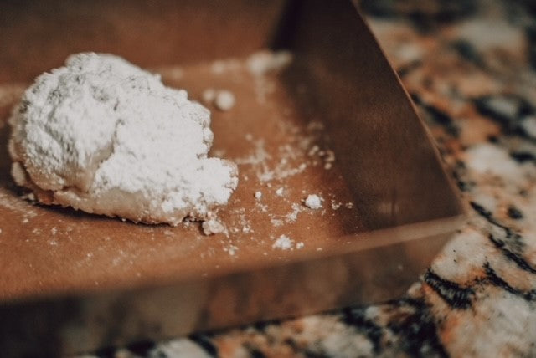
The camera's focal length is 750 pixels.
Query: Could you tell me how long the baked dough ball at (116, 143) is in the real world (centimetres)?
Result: 5.2 centimetres.
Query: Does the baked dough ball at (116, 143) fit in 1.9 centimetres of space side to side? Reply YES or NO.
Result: NO.
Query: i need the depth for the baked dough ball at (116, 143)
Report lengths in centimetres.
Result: 16.4 centimetres.
